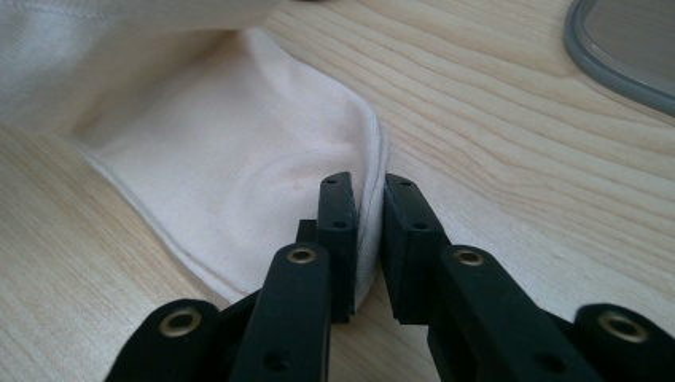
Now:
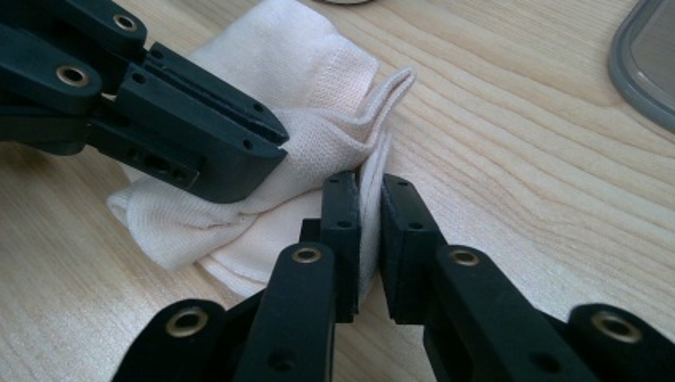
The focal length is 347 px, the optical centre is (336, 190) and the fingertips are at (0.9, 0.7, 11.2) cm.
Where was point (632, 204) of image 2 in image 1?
[590, 164]
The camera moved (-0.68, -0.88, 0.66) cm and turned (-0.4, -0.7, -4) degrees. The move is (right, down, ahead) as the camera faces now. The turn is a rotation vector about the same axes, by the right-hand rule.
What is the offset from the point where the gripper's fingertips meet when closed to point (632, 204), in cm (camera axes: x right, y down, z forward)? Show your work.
Same point in image 1: (590, 164)
Lens distortion: small
Corrected for the turn = (590, 164) rotated by (0.4, 0.7, 4) degrees = (598, 179)
Shift in x = 598 - 632 = -34 px
Pixels from centre = 598 - 336 = 262 px
Depth = (focal length · move right - pixels from centre · move ahead) / shift = (347 · (-0.68) - 262 · 0.66) / (-34) = (-235.96 - 172.92) / (-34) = -408.88 / (-34) = 12.0 cm
Right of the camera = (x - centre x) · depth / focal length = (632 - 336) · 12.0 / 347 = 10.2 cm
Down from the camera = (y - centre y) · depth / focal length = (204 - 190) · 12.0 / 347 = 0.5 cm
Offset = (right, down, depth) - fingertips = (10.2, 0.5, 12.0) - (0.9, 0.7, 11.2) = (9.3, -0.2, 0.8) cm
Between the fingers? no
